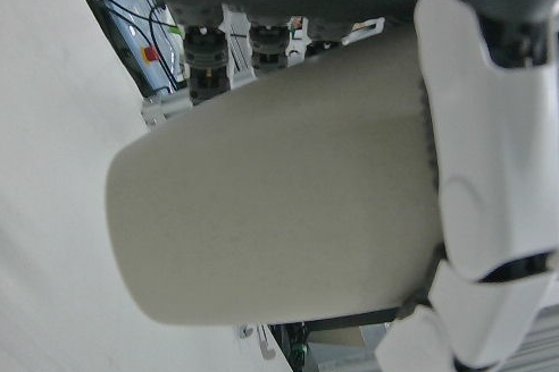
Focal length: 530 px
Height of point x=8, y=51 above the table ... 0.0 cm.
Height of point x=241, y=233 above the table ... 19.4 cm.
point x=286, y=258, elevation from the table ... 20.2 cm.
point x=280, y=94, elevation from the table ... 21.0 cm.
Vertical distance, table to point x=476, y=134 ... 23.8 cm.
